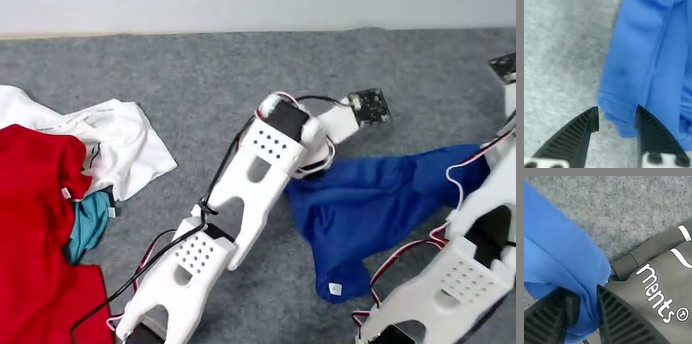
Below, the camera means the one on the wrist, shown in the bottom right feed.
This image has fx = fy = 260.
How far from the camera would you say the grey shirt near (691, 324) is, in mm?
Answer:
243 millimetres
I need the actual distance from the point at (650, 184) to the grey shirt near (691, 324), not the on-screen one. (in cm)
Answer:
12.9 centimetres
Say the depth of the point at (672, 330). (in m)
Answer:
0.240 metres
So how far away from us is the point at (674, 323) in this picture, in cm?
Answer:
23.9 centimetres
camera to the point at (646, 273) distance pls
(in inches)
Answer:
8.6 inches
